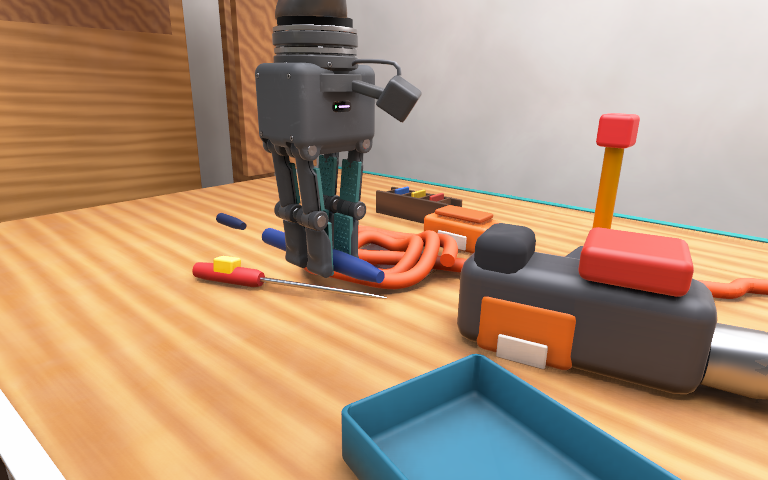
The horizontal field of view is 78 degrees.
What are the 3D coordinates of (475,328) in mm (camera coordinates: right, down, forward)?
(108, 105, 565)

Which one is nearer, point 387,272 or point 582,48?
point 387,272

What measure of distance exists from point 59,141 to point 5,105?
0.16m

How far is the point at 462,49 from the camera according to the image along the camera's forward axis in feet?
6.07

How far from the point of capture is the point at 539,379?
1.695ft

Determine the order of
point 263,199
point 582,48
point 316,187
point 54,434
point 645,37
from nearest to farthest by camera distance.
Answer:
1. point 316,187
2. point 54,434
3. point 263,199
4. point 645,37
5. point 582,48

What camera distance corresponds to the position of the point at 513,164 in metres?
1.83

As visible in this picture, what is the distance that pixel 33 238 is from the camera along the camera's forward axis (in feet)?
3.07

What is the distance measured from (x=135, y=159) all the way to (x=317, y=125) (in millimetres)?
1569

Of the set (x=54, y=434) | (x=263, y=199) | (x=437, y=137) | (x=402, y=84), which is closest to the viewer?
(x=402, y=84)

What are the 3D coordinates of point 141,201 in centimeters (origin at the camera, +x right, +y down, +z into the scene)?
(-62.1, -9.9, 122.5)

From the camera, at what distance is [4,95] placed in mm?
1356

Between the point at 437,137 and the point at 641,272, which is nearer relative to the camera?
the point at 641,272

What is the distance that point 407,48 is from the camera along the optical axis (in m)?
2.01

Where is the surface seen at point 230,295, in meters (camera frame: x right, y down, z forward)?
(-0.226, 0.082, 0.704)

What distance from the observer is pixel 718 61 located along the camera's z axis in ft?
4.47

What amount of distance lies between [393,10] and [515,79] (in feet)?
2.08

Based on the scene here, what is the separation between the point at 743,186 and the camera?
139.2 centimetres

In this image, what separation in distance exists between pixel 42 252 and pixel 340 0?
816mm

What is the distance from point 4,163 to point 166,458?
4.620 ft

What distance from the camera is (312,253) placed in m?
0.39

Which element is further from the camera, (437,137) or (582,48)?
(437,137)

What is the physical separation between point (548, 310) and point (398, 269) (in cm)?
27.8
